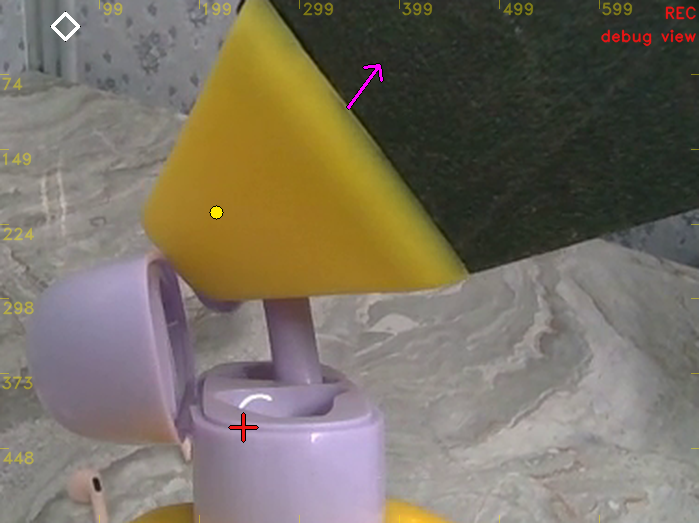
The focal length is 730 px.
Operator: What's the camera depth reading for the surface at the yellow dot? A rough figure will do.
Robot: ~84 mm
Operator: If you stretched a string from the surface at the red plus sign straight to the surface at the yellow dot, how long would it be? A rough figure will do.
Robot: ~27 mm
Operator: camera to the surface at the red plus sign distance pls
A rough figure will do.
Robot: ~68 mm
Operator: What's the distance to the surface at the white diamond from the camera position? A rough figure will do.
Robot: ~816 mm
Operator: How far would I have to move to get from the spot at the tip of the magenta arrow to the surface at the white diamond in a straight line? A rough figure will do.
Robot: ~855 mm
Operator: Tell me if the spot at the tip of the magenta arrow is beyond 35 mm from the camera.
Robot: yes
